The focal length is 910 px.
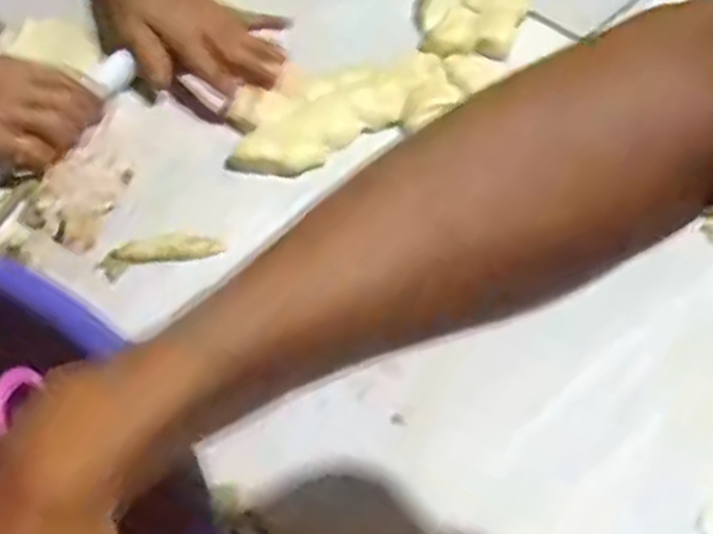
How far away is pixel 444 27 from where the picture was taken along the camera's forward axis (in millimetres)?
793

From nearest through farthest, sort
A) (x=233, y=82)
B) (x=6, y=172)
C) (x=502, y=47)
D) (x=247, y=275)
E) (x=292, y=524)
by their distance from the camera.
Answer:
(x=247, y=275), (x=292, y=524), (x=6, y=172), (x=233, y=82), (x=502, y=47)

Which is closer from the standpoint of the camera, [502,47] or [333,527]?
[333,527]

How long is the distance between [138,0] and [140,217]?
0.631 ft

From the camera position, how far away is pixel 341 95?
2.372ft

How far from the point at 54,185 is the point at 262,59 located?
0.194m

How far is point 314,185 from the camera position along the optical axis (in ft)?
2.198

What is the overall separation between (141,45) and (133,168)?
0.110 m

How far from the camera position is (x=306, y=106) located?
2.346ft

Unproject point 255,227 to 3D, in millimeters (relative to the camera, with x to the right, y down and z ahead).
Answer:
(-73, -28, 652)

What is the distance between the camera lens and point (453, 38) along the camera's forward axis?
2.578 feet

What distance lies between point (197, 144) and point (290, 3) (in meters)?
0.328

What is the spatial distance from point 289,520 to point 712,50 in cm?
34.3

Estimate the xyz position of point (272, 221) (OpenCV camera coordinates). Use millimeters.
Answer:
(-60, -32, 651)

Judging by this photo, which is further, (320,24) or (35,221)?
(320,24)

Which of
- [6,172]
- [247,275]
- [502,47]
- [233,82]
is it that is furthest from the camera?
[502,47]

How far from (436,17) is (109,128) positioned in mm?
300

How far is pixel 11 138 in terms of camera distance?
2.143 feet

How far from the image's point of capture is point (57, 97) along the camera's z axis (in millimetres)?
677

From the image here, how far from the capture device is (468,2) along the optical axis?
0.812 metres

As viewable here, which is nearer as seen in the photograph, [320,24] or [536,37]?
[536,37]

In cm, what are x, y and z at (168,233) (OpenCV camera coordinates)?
(-13.5, -2.4, 64.9)

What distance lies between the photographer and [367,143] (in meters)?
0.704
